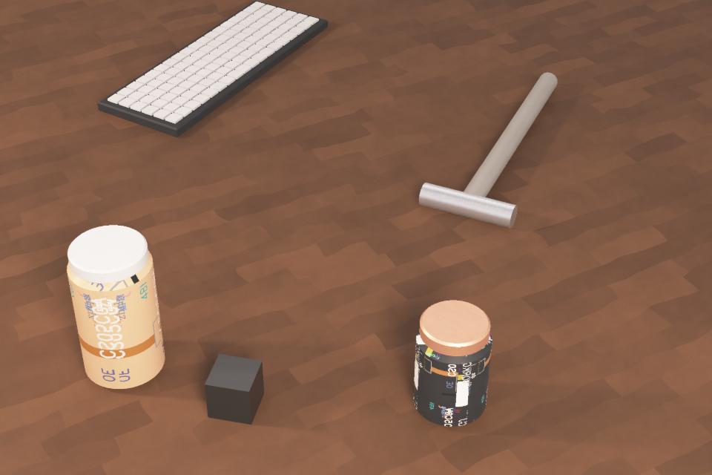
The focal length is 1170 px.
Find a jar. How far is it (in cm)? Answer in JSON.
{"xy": [116, 306], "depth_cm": 105.5}
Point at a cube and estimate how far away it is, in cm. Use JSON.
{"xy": [234, 389], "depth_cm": 106.3}
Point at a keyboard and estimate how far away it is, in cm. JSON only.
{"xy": [212, 68], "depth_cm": 159.5}
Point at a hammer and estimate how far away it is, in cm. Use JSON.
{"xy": [492, 167], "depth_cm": 138.9}
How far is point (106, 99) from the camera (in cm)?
153.3
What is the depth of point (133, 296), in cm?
105.8
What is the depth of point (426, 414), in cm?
108.0
